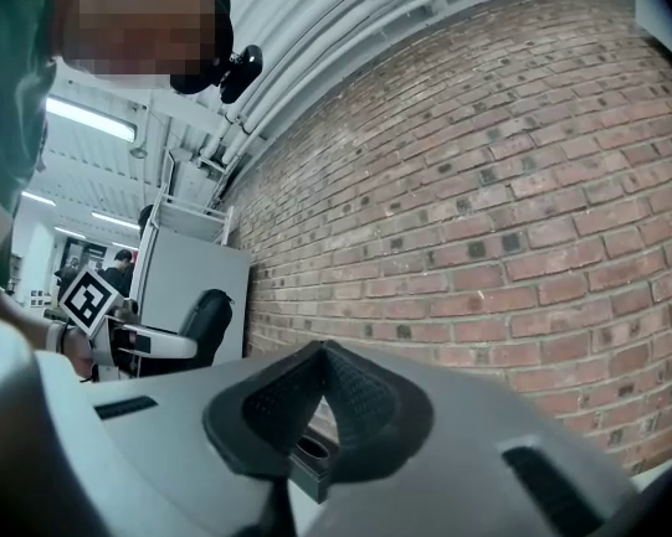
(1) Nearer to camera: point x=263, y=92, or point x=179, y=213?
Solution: point x=263, y=92
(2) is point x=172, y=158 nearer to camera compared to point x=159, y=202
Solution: no
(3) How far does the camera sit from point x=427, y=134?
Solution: 48.4 centimetres
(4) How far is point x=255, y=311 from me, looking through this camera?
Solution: 98.3 centimetres
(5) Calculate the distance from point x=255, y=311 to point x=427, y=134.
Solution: 111.6 centimetres
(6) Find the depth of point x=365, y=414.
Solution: 7.3 centimetres
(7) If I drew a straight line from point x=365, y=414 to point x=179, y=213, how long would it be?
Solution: 173.3 centimetres
